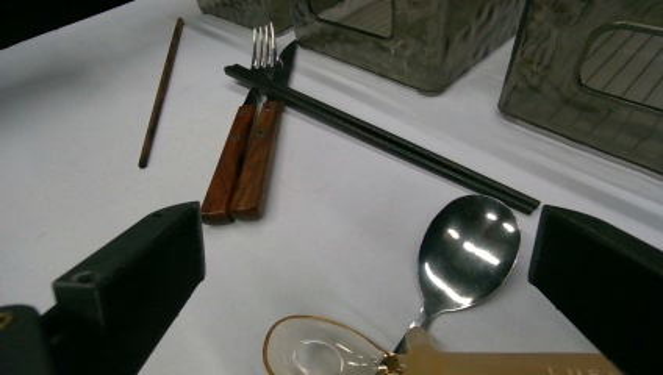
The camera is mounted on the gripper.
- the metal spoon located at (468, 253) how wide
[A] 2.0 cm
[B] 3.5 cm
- B
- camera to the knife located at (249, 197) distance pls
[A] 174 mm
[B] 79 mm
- A
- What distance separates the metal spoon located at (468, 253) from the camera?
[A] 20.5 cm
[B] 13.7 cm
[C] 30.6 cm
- B
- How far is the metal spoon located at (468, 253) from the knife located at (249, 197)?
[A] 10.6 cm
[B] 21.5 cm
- A
